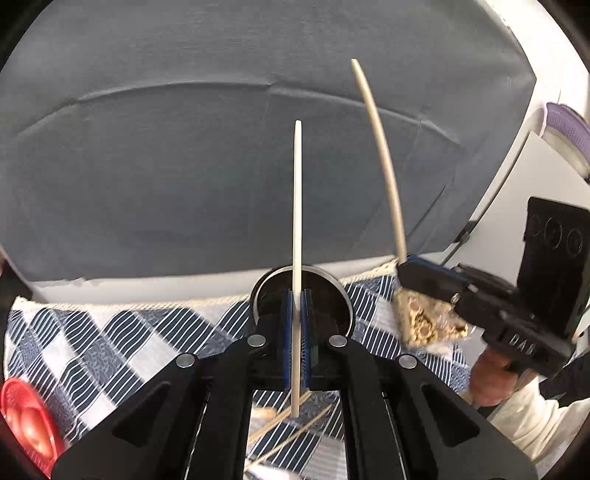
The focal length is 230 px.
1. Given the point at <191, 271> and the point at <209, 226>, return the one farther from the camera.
point at <191, 271>
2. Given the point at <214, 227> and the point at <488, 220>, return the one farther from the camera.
point at <488, 220>
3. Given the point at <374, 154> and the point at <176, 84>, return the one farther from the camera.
point at <374, 154>
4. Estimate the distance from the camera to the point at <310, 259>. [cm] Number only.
42.2
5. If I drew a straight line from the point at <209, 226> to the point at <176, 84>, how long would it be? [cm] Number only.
19.2
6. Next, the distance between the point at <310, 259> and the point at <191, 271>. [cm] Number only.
21.5
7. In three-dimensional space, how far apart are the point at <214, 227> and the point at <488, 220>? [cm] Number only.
72.9
